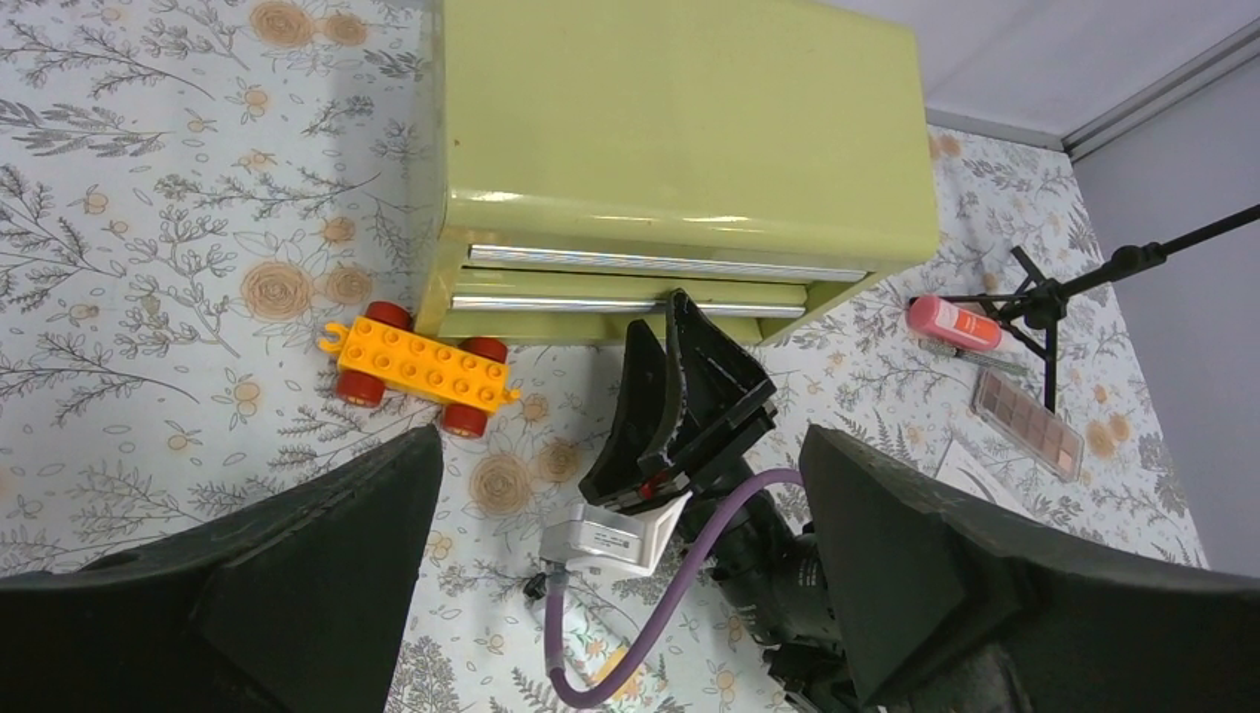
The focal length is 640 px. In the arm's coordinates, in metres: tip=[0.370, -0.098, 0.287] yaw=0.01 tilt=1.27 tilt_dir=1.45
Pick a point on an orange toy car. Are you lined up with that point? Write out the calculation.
Orange toy car: pixel (387, 357)
Spot straight below the gripper: (457, 546)
Gap right in the image ≈ -0.054 m
Gap up in the image ≈ 0.102 m
Image right, in the arm's axes = (cos(yaw), sin(yaw)) = (cos(0.01), sin(0.01)) = (1.000, 0.010)
Image up, in the arm's axes = (-sin(yaw), cos(yaw)) = (-0.010, 1.000)
Move = gap right · image right + gap up · image up = -0.054 · (1.000, 0.010) + 0.102 · (-0.010, 1.000) = (-0.055, 0.101) m
Goal = tip + move = (0.370, -0.098) + (-0.055, 0.101) = (0.315, 0.003) m
Length of the move = √((-0.055)² + 0.101²) = 0.115 m
Lined up (within 0.02 m)? 0.115 ≥ 0.02, so no
